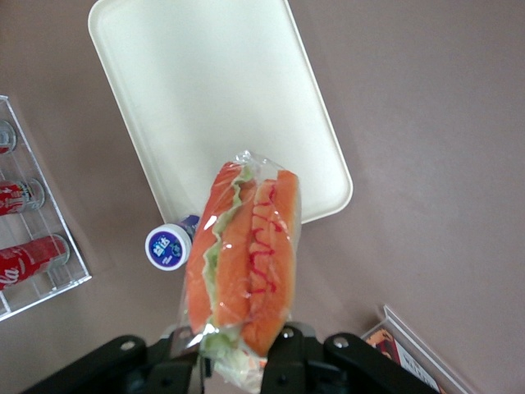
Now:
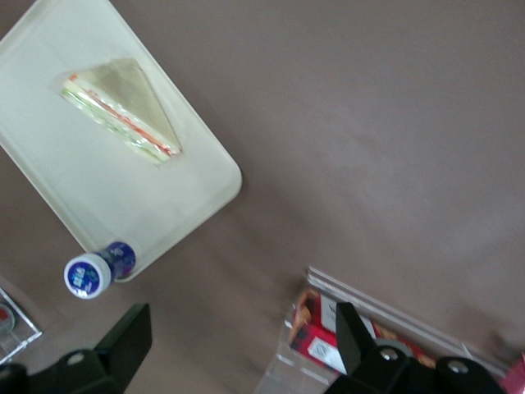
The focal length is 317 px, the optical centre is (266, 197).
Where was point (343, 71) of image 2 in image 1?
[503, 121]
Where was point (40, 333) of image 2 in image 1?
[90, 277]
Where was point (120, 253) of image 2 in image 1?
hidden
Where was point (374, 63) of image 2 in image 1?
out of view
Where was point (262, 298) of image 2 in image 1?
[325, 318]
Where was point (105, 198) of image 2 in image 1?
[198, 167]
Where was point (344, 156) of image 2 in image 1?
[467, 208]
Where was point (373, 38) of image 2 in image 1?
out of view
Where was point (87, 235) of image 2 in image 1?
[166, 199]
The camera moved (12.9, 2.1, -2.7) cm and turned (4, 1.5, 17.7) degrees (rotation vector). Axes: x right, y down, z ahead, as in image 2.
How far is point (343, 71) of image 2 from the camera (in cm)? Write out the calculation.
Same point in image 1: (503, 121)
Lens distortion: small
Corrected for the turn = (503, 121) rotated by (-4, -1.5, -17.7) degrees = (456, 81)
Disparity in x = 456 - 343 = 113 px
Pixels from centre = 456 - 266 = 190 px
Depth = (focal length * move right - pixels from centre * move ahead) / disparity = (317 * 12.9 - 190 * (-2.7)) / 113 = (4089.3 - (-513)) / 113 = 4602.3 / 113 = 40.7 cm
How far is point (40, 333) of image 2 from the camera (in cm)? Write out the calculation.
Same point in image 1: (90, 277)
Lens distortion: small
Corrected for the turn = (90, 277) rotated by (-4, -1.5, -17.7) degrees = (112, 356)
Disparity in x = 112 - 40 = 72 px
Pixels from centre = 112 - 266 = -154 px
Depth = (focal length * move right - pixels from centre * move ahead) / disparity = (317 * 12.9 - (-154) * (-2.7)) / 72 = (4089.3 - 415.8) / 72 = 3673.5 / 72 = 51.0 cm
